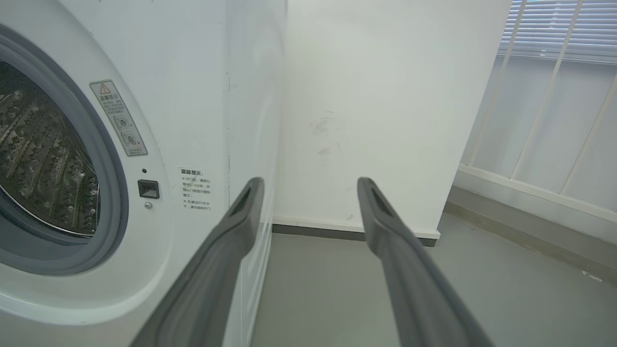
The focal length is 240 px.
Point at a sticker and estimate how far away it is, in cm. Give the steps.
Location: (103, 88)
Endpoints: (100, 81), (140, 155)
Apparent span = sqrt((140 - 100)^2 + (155 - 81)^2) = 84 px
True span ≈ 8.3 cm
Depth = focal length * true span / apparent span = 240 * 8.3 / 84 = 23.7 cm
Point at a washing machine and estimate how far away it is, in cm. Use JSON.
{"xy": [142, 78], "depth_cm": 21.5}
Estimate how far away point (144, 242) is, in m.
0.310
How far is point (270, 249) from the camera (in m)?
0.910
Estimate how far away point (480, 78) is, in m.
0.793
